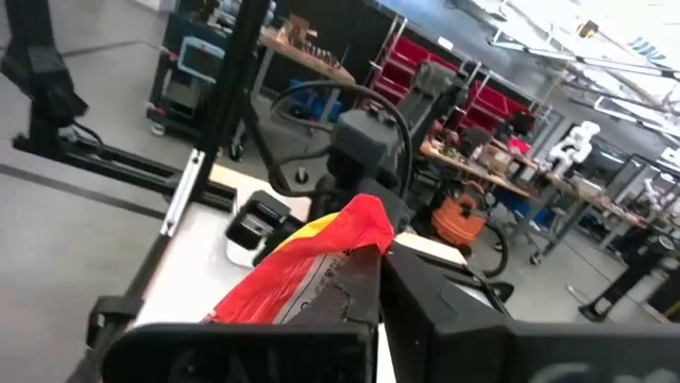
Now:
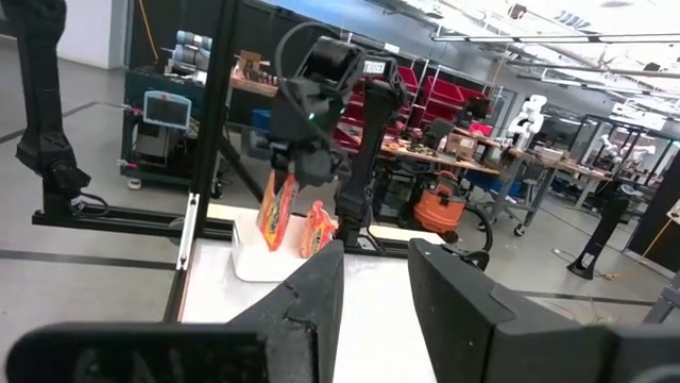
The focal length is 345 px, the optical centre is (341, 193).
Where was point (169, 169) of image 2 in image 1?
[195, 122]
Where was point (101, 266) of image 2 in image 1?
[106, 205]
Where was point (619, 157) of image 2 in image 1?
[659, 206]
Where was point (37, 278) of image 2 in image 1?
[41, 203]
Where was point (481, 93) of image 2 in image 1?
[528, 109]
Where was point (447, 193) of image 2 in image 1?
[471, 205]
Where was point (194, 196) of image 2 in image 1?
[198, 153]
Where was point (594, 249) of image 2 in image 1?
[612, 296]
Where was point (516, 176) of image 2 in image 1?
[547, 202]
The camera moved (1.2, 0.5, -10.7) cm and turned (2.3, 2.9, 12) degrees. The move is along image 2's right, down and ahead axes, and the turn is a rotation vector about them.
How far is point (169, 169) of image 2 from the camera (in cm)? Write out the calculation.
In image 1: (195, 122)
Lens distortion: small
With the camera's turn undone = (195, 122) rotated by (-2.3, -2.9, -12) degrees = (164, 169)
Parallax in x = 164 − 169 = -5 px, too small to triangulate
Depth ≈ 277.6 cm
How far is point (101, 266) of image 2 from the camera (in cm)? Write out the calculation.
In image 1: (106, 205)
Lens distortion: small
With the camera's turn undone = (106, 205) rotated by (-2.3, -2.9, -12) degrees = (88, 272)
Parallax in x = 88 − 101 = -13 px
Pixels from centre = 88 − 341 = -253 px
Depth = (focal length × move right − pixels from centre × move ahead) / parallax = (345 × 1.2 − (-253) × (-10.7)) / (-13) = (414 − 2707.1) / (-13) = -2293.1 / (-13) = 176.4 cm
